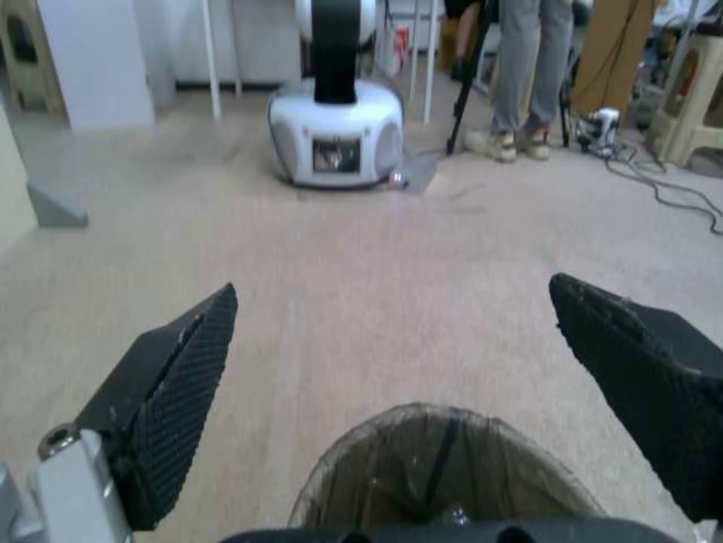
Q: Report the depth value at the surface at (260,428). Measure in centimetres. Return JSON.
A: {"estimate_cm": 52.8}
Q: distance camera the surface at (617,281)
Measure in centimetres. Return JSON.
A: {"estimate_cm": 82.8}
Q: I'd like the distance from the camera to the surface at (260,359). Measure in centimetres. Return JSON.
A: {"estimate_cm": 58.9}
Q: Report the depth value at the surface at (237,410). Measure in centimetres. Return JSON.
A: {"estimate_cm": 53.6}
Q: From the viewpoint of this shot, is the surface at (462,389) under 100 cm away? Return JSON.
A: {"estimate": true}
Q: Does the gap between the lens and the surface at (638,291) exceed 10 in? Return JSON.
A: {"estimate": true}
